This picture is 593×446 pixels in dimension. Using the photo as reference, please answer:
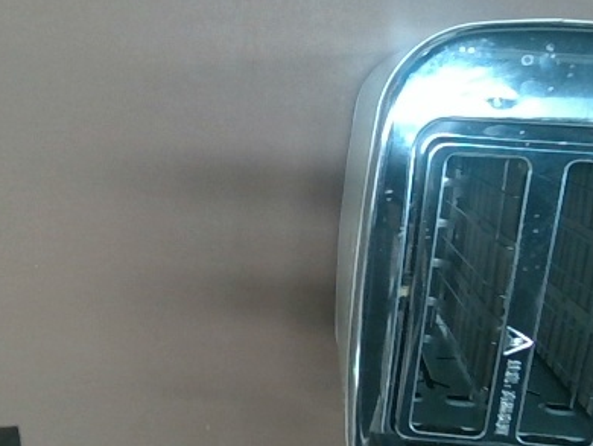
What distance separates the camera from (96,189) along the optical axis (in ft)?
1.515

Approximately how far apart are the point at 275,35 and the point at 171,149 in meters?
0.117

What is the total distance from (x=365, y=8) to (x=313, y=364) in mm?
280

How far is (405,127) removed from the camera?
26.9 cm

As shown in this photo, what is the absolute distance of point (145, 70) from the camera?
0.441 m

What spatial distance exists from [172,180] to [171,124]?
0.144 ft

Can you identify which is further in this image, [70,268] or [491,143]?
[70,268]

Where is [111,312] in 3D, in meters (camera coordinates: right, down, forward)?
(-0.156, 0.076, 0.484)

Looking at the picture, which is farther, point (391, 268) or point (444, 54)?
point (391, 268)

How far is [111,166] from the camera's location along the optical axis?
1.501ft

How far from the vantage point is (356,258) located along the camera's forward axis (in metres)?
0.290

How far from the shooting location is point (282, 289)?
1.563ft

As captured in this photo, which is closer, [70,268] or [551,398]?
[551,398]

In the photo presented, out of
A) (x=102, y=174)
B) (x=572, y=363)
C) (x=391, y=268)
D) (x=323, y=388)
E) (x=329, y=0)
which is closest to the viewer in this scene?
(x=391, y=268)

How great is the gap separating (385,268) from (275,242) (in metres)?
0.194

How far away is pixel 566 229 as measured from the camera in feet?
1.112

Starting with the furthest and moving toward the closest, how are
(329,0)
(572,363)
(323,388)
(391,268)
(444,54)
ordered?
(323,388) → (329,0) → (572,363) → (391,268) → (444,54)

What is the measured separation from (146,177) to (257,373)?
0.614 ft

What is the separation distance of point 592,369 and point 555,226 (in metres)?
0.092

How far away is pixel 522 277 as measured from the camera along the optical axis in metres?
0.280

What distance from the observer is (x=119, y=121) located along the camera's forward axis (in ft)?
1.475

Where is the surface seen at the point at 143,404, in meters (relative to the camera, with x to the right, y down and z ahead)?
(-0.134, 0.158, 0.501)

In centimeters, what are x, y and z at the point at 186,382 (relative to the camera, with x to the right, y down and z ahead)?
(-9.5, 13.7, 49.6)
